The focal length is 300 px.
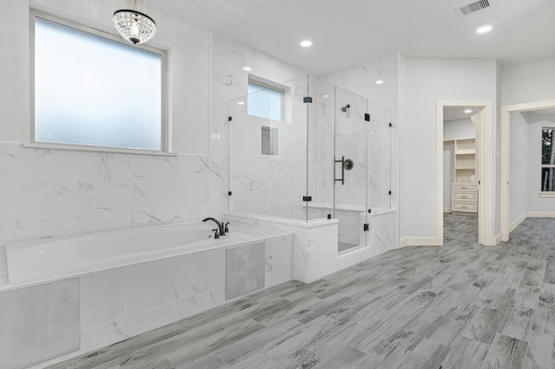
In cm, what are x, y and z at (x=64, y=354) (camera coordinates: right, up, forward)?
(-113, -90, 160)

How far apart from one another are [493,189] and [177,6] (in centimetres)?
474

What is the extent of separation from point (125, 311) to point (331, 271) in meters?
1.94

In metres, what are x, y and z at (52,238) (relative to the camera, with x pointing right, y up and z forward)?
(-1.81, -0.44, 2.42)

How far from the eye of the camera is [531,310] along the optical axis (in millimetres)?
2219

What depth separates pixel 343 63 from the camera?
4.58m

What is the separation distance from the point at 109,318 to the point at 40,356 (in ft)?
1.09

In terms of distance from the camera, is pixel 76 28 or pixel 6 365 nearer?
pixel 6 365

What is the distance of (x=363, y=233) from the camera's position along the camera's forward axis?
12.2 ft

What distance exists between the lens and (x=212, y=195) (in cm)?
352

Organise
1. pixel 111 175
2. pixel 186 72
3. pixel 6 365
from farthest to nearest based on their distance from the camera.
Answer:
pixel 186 72
pixel 111 175
pixel 6 365

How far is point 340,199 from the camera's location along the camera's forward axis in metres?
3.40

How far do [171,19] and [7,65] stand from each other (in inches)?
60.8

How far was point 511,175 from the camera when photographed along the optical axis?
5.63 m

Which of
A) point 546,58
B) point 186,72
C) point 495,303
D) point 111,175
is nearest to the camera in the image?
point 495,303

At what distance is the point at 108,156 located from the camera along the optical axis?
278 centimetres

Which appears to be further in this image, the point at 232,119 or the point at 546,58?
the point at 546,58

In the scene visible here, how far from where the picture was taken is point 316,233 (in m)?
2.92

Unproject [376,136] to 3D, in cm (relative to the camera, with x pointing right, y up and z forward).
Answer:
(132, 64, 402)

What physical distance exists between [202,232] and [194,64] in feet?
6.16

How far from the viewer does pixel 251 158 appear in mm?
3562

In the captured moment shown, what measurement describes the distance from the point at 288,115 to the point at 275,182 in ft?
2.54

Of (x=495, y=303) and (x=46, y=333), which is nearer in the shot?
(x=46, y=333)
